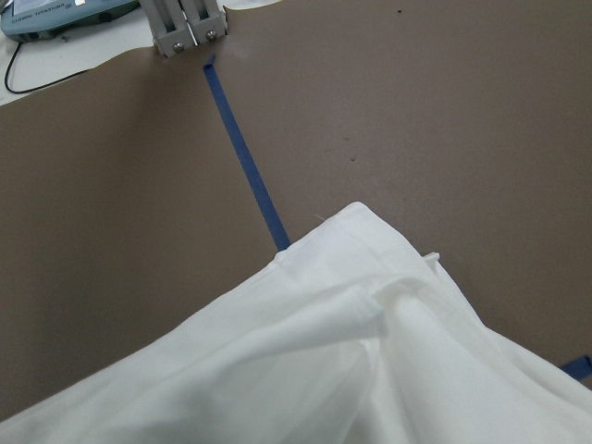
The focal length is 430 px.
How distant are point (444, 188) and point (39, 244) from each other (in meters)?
0.302

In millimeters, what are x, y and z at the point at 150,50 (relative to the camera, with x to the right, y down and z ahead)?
(-143, -166, 416)

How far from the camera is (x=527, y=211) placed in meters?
0.283

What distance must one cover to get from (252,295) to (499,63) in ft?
0.901

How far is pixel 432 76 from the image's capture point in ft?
1.161

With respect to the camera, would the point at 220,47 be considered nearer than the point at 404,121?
No

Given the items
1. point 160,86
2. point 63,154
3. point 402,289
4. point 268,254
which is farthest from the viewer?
point 160,86

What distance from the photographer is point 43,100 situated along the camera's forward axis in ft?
1.329

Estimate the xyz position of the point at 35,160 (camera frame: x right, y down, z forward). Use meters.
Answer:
(-0.225, -0.052, 0.367)

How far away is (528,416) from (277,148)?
0.786ft

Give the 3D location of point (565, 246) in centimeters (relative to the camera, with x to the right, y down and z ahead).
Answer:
(16.9, 1.6, 26.8)

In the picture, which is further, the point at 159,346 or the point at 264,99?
the point at 264,99

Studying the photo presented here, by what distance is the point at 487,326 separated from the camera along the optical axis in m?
0.251

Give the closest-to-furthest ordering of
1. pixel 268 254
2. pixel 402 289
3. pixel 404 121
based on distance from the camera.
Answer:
pixel 402 289 < pixel 268 254 < pixel 404 121

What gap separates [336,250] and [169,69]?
0.246m

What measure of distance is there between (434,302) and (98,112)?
327 mm

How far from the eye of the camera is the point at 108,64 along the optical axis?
41.6cm

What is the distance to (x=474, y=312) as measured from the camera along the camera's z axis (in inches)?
10.02

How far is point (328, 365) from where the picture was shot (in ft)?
0.810

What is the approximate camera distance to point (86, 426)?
0.814 feet

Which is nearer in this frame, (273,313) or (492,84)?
(273,313)

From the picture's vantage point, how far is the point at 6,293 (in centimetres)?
30.5

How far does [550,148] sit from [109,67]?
0.390 metres
